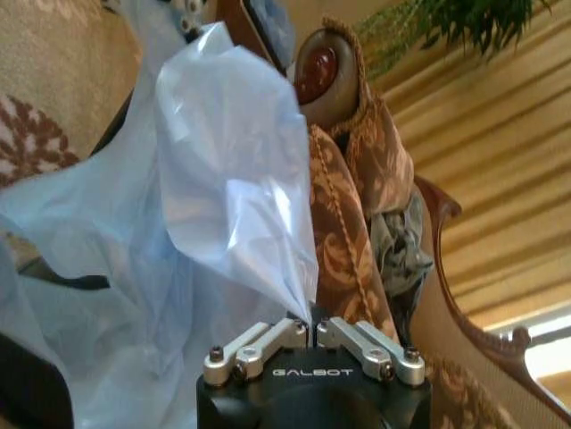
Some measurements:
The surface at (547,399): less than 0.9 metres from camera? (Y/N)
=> N.
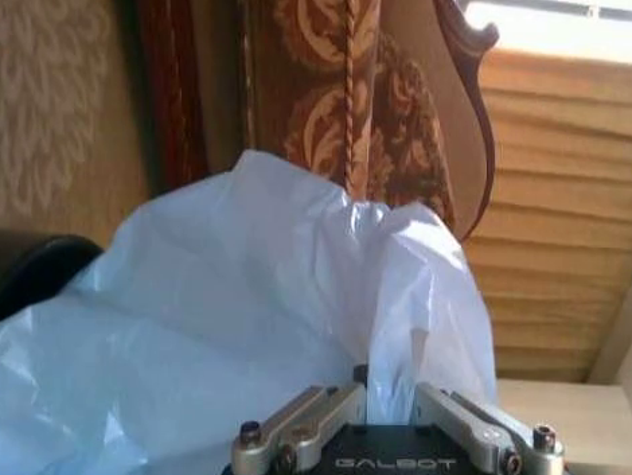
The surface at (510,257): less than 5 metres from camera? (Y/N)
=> Y.
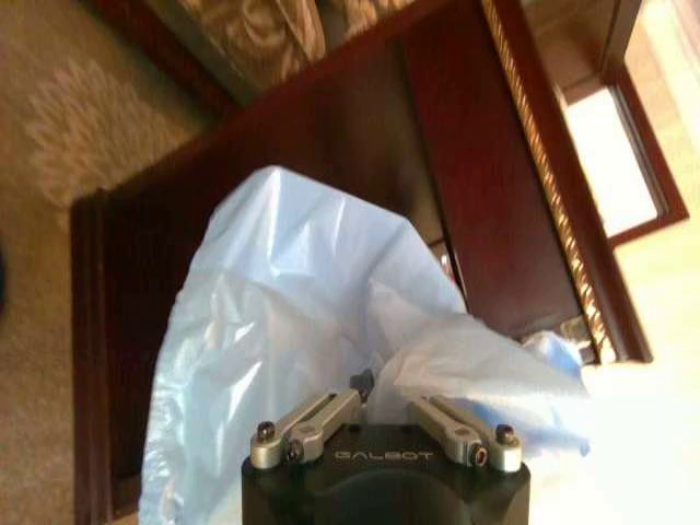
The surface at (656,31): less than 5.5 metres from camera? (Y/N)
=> Y.
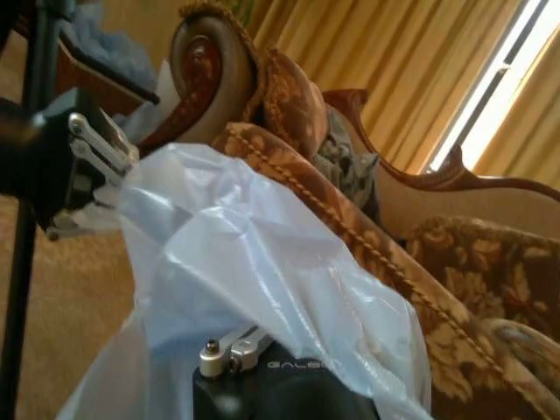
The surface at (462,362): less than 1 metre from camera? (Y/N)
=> Y.
